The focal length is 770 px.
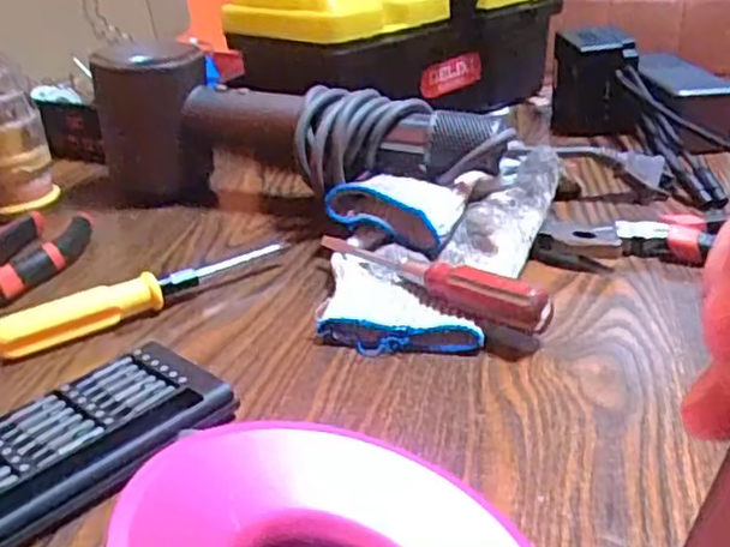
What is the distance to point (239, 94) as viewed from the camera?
1.638ft

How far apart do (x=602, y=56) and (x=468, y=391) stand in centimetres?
38.8

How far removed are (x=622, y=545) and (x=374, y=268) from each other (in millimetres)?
204

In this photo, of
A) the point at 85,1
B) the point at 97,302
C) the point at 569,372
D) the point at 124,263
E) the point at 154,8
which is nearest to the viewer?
the point at 569,372

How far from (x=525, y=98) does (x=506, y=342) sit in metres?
0.408

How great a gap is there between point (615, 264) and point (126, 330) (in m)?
0.271

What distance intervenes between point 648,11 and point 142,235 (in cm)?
104.3

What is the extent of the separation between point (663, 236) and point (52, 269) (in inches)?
13.81

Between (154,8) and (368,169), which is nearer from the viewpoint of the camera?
(368,169)

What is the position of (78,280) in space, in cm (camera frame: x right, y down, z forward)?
(-16.2, 0.4, 43.5)

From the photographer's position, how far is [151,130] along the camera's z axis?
0.529 meters

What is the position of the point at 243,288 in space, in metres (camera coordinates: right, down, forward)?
(-0.068, 0.008, 0.431)

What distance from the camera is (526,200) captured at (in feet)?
1.470

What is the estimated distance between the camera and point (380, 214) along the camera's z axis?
440 mm

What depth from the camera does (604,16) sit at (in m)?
1.282

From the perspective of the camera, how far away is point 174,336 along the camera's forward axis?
38.4 centimetres

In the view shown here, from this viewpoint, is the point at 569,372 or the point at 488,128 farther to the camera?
the point at 488,128

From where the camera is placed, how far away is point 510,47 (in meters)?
0.683

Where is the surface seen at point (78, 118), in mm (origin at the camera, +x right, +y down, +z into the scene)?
(-229, -124, 616)

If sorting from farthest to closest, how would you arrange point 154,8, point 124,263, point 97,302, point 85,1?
1. point 154,8
2. point 85,1
3. point 124,263
4. point 97,302

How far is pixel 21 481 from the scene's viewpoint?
0.908 ft

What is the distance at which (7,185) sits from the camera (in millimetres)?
502
